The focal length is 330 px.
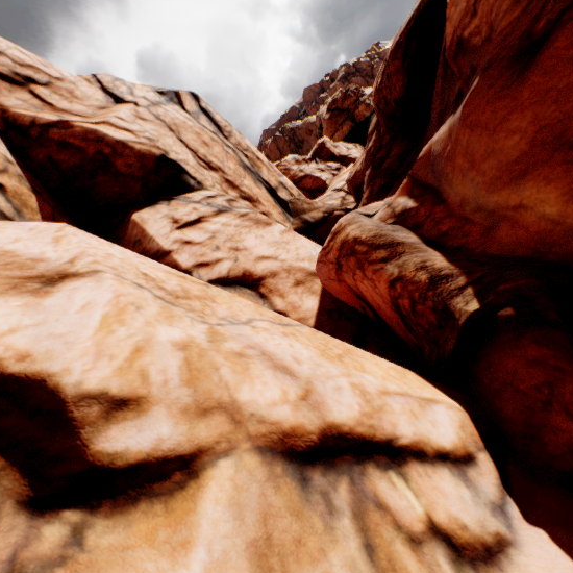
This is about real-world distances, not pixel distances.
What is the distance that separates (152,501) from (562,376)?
148 inches

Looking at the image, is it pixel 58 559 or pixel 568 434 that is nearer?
pixel 58 559

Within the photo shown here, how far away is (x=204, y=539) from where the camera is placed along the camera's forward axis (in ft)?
8.19

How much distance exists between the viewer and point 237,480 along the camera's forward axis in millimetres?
2799

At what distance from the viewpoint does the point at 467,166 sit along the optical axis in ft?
17.1

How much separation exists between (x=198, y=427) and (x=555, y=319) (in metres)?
3.63

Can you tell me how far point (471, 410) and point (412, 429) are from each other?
1105 millimetres

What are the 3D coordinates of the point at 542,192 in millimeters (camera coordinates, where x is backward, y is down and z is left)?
(-4176, -1195, -3226)

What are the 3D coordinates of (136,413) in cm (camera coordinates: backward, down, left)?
(-313, 117, 139)

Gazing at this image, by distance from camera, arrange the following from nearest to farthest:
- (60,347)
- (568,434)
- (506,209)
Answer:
(568,434) < (60,347) < (506,209)

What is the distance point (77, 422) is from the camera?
301 centimetres

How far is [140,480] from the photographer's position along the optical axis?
2729 mm

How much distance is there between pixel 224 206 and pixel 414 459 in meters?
11.0

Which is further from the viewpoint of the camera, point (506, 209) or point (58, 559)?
point (506, 209)

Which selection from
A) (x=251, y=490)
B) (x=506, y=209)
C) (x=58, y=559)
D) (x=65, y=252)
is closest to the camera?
(x=58, y=559)

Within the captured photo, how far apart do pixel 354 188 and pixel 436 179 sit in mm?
13394

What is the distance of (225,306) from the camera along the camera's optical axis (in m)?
6.00

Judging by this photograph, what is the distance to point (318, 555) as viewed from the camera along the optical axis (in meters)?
2.49

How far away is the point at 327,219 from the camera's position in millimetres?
20056

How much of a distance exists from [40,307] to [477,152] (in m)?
6.47

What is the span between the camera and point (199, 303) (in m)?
5.61

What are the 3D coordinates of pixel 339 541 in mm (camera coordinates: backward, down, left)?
(-2607, 1937, -402)

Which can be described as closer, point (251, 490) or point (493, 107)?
point (251, 490)
